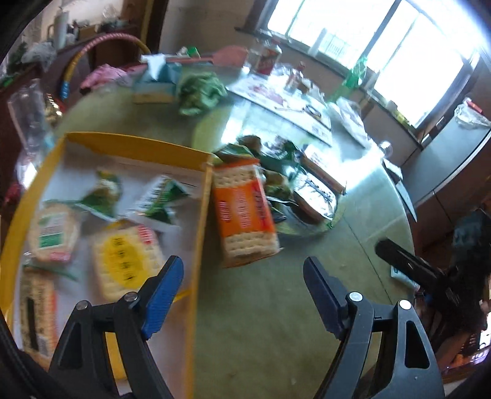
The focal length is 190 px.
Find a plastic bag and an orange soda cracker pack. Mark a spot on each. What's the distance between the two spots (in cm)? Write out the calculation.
Plastic bag: pixel (343, 111), depth ≈ 54.0 cm
Orange soda cracker pack: pixel (248, 232), depth ≈ 19.8 cm
Offset across the image ≈ 50.7 cm
Depth offset = 54.0 − 19.8 = 34.2 cm
Total distance = √(offset across the image² + depth offset²) = √(50.7² + 34.2²) = 61.2 cm
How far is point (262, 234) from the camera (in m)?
0.199
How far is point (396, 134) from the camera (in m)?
1.146
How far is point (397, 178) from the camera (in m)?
0.585
